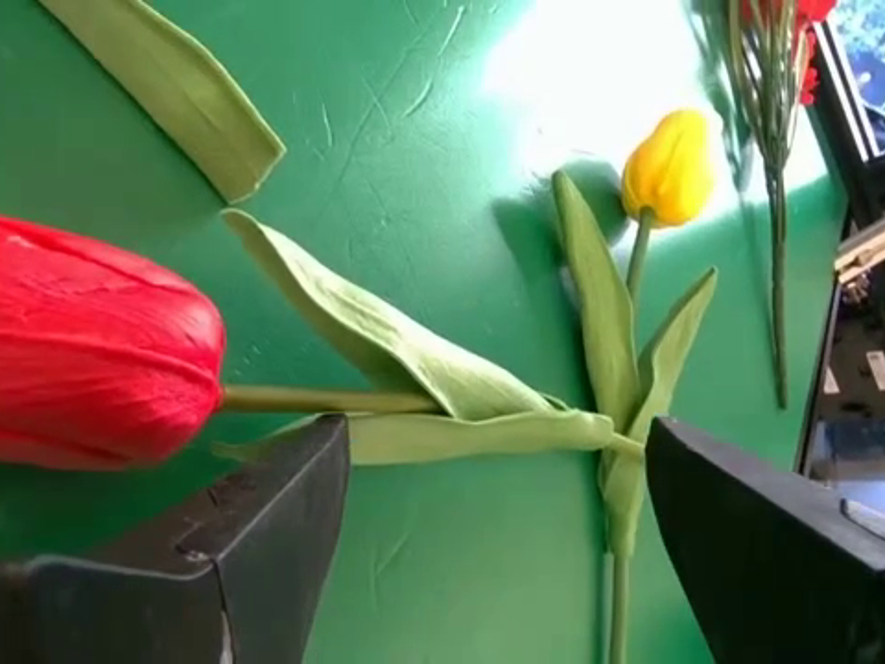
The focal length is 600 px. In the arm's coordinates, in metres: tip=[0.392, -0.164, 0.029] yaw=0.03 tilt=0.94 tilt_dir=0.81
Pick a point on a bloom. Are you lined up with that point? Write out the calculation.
Bloom: at (23, 362)
Going straight down, the gripper lands at: (426, 446)
Gap right in the image ≈ -0.070 m
Gap up in the image ≈ 0.007 m
Image right, in the arm's axes = (cos(yaw), sin(yaw)) = (cos(0.03), sin(0.03)) = (1.000, 0.030)
Image up, in the arm's axes = (-sin(yaw), cos(yaw)) = (-0.030, 1.000)
Move = gap right × image right + gap up × image up = -0.070 × (1.000, 0.030) + 0.007 × (-0.030, 1.000) = (-0.070, 0.005) m
Goal = tip + move = (0.392, -0.164) + (-0.070, 0.005) = (0.322, -0.159) m
Length of the move = √((-0.070)² + 0.005²) = 0.070 m
Lined up (within 0.02 m)? 0.070 ≥ 0.02, so no
